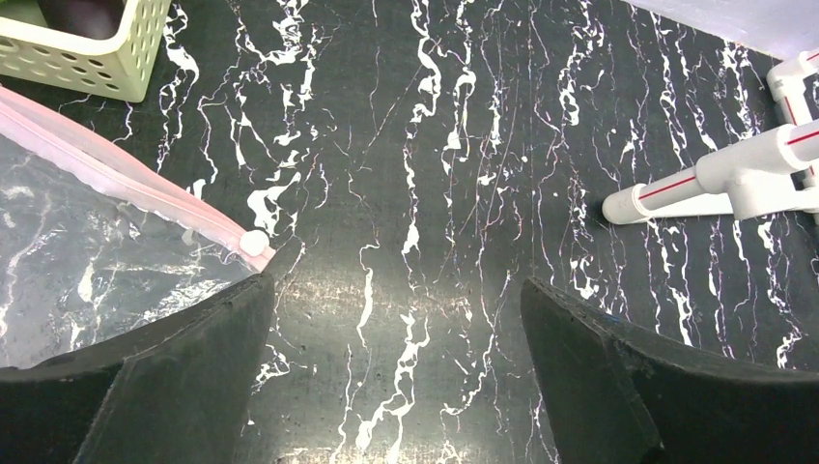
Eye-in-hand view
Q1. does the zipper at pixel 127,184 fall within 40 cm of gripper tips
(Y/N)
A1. Y

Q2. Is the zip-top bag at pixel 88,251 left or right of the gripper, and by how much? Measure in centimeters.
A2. Left by 21.6 cm

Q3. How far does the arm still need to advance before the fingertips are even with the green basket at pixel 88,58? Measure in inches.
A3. Approx. 6.5 in

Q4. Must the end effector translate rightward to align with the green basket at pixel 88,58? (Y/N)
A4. N

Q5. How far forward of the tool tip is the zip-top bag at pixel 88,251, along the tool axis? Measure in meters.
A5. Approx. 0.093 m

